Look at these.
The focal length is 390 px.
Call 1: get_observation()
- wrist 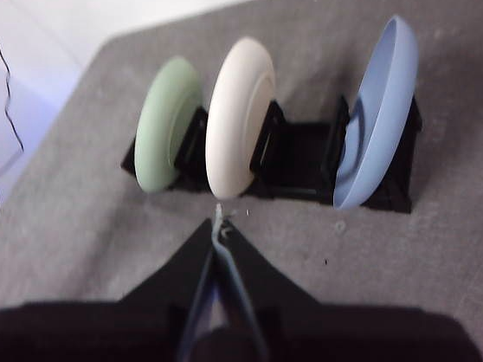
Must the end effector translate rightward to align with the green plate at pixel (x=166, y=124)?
No.
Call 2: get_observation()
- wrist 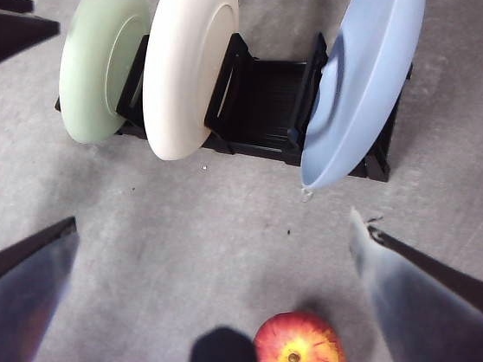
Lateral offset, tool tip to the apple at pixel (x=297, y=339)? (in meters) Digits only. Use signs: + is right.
0.061
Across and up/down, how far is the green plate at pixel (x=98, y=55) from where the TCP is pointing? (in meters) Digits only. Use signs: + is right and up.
[-0.118, 0.023]
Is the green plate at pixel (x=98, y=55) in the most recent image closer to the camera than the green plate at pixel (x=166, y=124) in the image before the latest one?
Yes.
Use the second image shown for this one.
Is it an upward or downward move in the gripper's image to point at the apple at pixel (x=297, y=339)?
down
